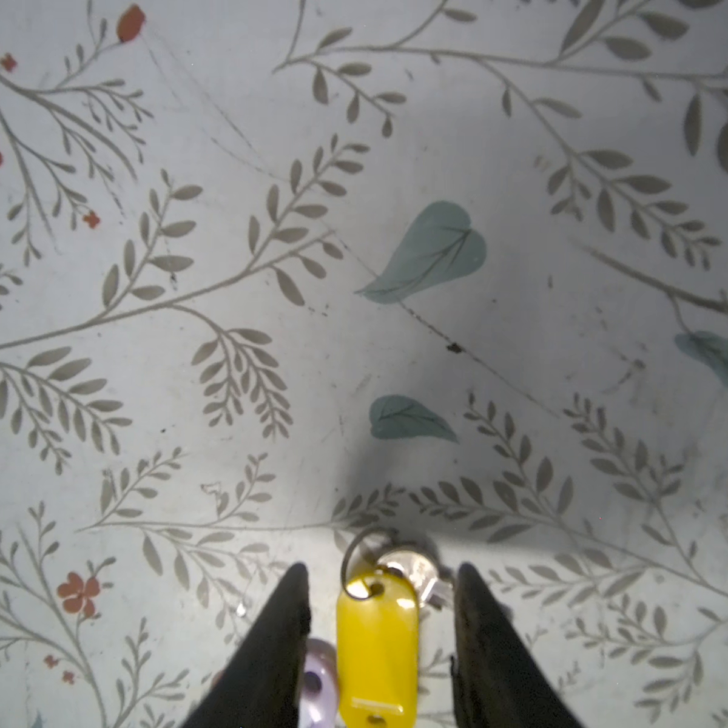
1. How much should the hand move up or down, in its own frame, to line up with the yellow key @ x=381, y=617? Round it.
Down: 2 cm
2. How far from the tips of my gripper is the lilac key @ x=320, y=676? Round it.
4 cm
